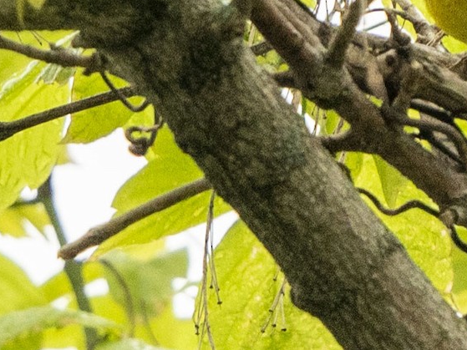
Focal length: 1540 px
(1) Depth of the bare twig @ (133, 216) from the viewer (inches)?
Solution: 17.7
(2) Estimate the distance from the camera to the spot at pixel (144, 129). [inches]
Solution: 19.4
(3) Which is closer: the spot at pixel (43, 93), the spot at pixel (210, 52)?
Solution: spot at pixel (210, 52)
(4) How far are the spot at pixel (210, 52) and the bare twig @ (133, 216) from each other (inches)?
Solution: 3.3
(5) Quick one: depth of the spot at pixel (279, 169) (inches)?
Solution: 15.6
